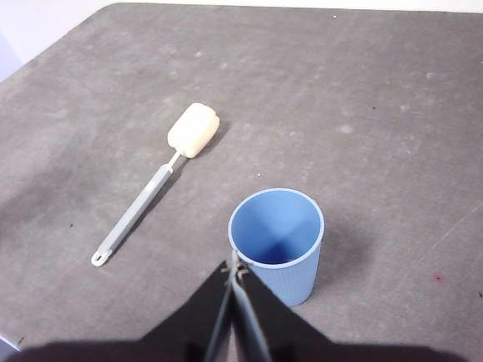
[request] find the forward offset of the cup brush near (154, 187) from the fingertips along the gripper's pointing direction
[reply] 37.3 centimetres
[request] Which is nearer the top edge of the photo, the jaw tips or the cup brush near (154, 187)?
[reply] the cup brush near (154, 187)
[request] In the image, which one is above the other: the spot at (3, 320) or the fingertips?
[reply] the fingertips
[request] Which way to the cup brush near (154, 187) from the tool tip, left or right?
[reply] left
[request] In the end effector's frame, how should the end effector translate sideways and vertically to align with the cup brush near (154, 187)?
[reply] 10.9 centimetres left, 10.1 centimetres down
